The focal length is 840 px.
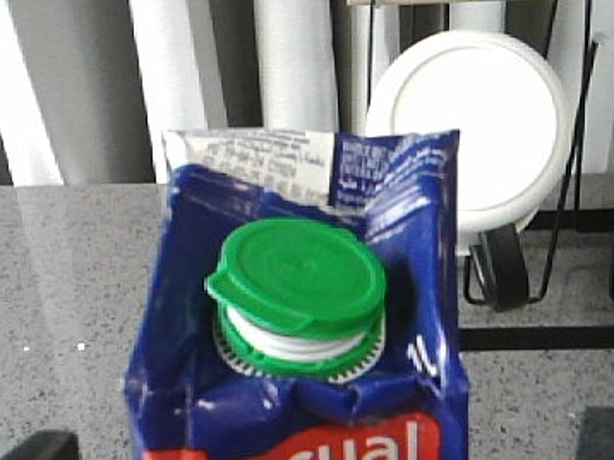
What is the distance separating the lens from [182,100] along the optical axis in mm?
600

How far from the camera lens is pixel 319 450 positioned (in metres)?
0.15

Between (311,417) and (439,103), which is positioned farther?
(439,103)

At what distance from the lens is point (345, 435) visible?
14.8 centimetres

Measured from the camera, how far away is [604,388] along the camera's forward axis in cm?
40.1

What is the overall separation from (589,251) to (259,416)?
1.308 ft

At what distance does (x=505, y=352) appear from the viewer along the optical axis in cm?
42.9

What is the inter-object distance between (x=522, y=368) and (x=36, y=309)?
27.3 cm

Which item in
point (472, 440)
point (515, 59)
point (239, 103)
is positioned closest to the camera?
point (515, 59)

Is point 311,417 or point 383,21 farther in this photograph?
point 383,21

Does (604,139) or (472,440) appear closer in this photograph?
(472,440)

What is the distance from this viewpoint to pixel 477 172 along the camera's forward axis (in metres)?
0.35

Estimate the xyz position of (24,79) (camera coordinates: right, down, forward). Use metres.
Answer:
(-0.189, -0.101, 0.588)

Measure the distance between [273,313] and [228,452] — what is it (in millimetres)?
24

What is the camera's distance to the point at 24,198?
2.013 ft

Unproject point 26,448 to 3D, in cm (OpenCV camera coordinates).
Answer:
(-3.4, 2.7, 10.4)

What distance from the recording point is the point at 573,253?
0.50 meters

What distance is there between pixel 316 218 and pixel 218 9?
447mm

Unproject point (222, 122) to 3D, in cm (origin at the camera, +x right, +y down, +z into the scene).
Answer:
(-6.1, -7.7, 61.4)

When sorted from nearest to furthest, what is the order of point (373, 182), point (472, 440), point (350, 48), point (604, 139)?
point (373, 182)
point (472, 440)
point (604, 139)
point (350, 48)

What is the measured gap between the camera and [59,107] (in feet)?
1.98

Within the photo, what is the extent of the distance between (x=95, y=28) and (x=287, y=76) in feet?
0.46

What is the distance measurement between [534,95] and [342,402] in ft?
0.78
